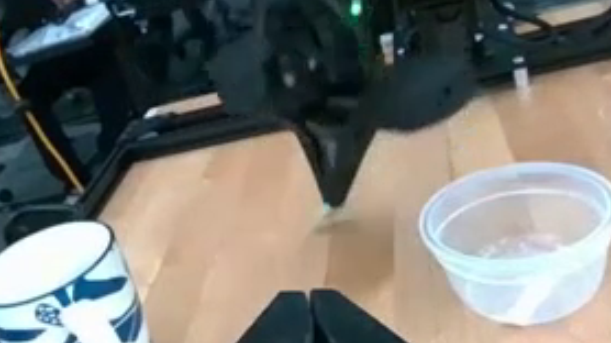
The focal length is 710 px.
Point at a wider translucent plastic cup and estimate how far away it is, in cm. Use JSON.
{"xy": [517, 225], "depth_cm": 43.8}
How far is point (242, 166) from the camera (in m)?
0.691
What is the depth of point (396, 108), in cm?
40.0
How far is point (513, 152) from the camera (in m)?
0.553
